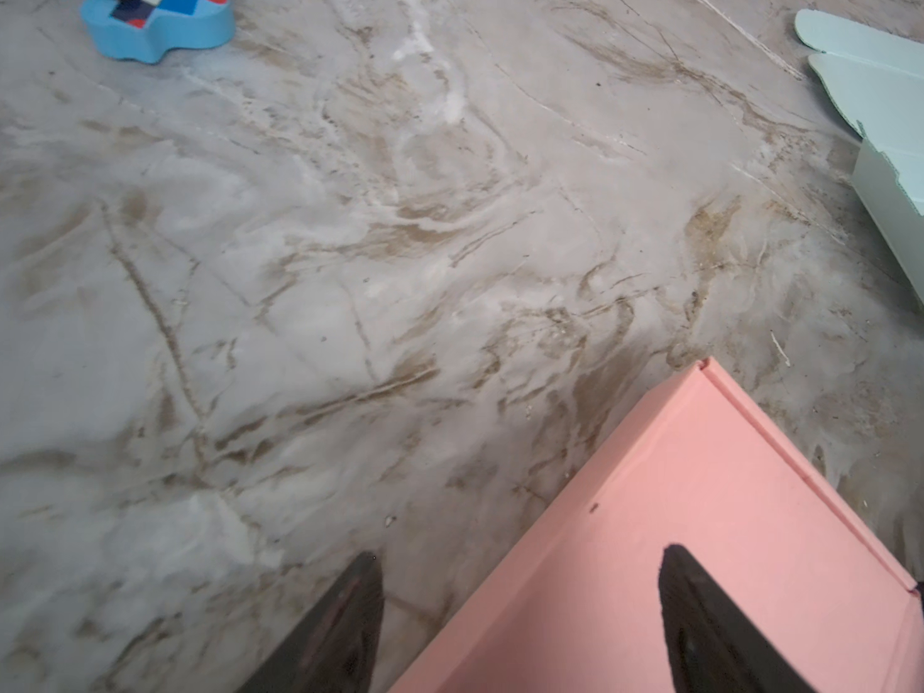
For alignment with the pink paper box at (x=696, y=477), the direction of travel is right.
The distance from the camera to the pink paper box is 0.139 m.
